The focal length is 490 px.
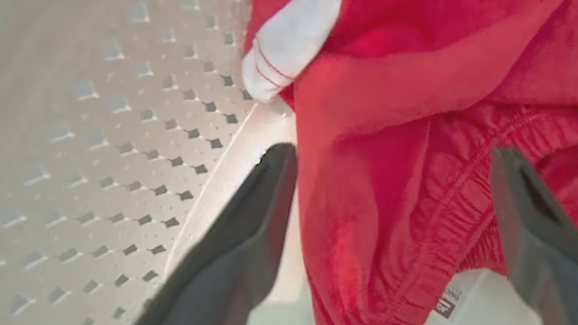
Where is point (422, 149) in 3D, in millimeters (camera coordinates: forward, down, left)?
(194, -5, -55)

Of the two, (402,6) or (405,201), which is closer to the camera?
(402,6)

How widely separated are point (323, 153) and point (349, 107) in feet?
0.074

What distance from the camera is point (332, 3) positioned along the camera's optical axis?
0.164 m

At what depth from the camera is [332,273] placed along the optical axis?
0.199 m

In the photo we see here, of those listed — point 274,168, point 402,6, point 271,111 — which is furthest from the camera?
point 271,111

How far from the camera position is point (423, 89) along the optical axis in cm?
16.8

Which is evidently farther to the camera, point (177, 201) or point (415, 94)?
point (177, 201)

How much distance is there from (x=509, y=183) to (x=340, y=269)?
0.384 feet

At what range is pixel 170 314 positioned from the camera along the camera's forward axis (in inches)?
2.79

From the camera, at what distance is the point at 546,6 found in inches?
6.34

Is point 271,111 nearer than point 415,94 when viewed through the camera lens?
No

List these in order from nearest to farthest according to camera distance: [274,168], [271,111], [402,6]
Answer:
1. [274,168]
2. [402,6]
3. [271,111]

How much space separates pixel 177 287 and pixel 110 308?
10.8 centimetres

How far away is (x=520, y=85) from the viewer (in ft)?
0.567

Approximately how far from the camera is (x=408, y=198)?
194 millimetres

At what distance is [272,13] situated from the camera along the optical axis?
17.1 cm

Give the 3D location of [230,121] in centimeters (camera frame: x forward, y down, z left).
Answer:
(20.2, -1.6, 2.2)

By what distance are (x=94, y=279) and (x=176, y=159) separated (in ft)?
0.152

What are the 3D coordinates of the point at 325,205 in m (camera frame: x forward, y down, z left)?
(0.195, 0.017, -0.015)

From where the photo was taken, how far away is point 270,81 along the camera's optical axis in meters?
0.193

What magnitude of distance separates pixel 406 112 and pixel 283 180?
0.089m

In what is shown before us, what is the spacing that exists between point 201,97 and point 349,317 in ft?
0.340
